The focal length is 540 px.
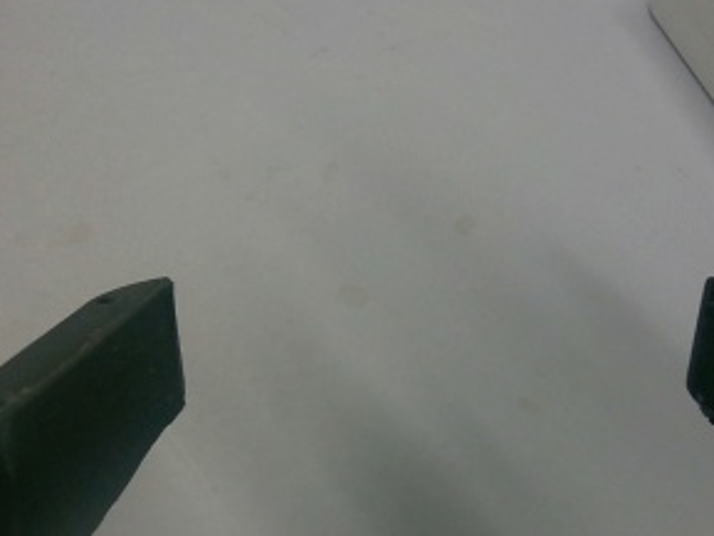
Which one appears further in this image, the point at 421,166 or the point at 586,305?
the point at 421,166

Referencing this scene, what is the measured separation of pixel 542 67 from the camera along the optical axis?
0.199 meters

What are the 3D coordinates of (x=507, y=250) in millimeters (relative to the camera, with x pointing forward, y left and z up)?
(166, -47, 5)

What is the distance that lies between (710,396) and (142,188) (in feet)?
0.548

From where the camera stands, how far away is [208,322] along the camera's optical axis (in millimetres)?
160

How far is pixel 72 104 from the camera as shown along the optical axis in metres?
0.197

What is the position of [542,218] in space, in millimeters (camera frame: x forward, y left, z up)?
(171, -60, 16)

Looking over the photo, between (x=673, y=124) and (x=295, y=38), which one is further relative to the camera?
(x=295, y=38)

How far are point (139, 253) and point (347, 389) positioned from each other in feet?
0.255

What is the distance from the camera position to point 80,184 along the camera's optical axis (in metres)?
0.182

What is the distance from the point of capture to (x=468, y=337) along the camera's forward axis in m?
0.155

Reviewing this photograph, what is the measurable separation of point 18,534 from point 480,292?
0.415 feet

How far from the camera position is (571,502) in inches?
5.32

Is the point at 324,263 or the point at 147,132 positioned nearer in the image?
the point at 324,263

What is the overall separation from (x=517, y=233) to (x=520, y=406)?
55 mm

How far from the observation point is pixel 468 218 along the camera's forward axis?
0.172 metres

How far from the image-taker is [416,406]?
0.483ft

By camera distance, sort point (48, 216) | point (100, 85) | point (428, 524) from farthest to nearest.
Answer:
point (100, 85) → point (48, 216) → point (428, 524)

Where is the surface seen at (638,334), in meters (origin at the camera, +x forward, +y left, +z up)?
(0.153, -0.083, -0.020)

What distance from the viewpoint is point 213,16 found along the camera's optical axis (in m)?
0.215

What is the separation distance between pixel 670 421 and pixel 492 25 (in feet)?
0.513

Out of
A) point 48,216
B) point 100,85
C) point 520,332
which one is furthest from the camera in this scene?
point 100,85

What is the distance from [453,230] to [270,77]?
9.1cm
